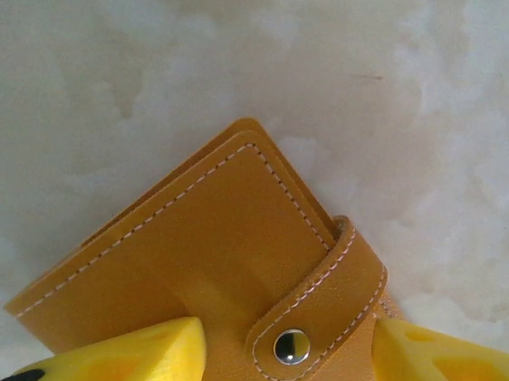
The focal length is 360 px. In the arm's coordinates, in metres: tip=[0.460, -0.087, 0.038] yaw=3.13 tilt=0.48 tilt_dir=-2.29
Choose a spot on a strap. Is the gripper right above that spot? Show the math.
Strap: pixel (321, 298)
Spot straight below the gripper: (286, 335)
Error right in the picture ≈ 0.007 m
Error up in the picture ≈ 0.011 m
Picture right, in the arm's axes = (cos(yaw), sin(yaw)) = (cos(3.13), sin(3.13)) = (-1.000, 0.012)
Picture up, in the arm's axes = (-sin(yaw), cos(yaw)) = (-0.012, -1.000)
Move = error right · picture right + error up · picture up = 0.007 · (-1.000, 0.012) + 0.011 · (-0.012, -1.000) = (-0.007, -0.011) m
Goal = tip + move = (0.460, -0.087) + (-0.007, -0.011) = (0.453, -0.098) m
Length of the move = √((-0.007)² + (-0.011)²) = 0.013 m
Lined up (within 0.02 m)? 0.013 < 0.02, so yes
